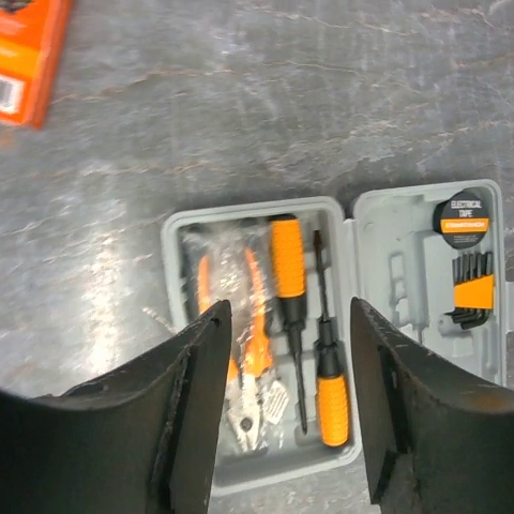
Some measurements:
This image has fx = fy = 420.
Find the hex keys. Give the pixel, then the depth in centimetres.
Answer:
(471, 295), 33.0 cm
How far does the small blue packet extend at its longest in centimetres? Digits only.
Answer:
Not in view.
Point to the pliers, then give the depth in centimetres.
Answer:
(246, 353), 28.5 cm
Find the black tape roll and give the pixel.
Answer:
(463, 217)
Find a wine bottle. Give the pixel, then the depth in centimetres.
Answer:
No wine bottle visible.
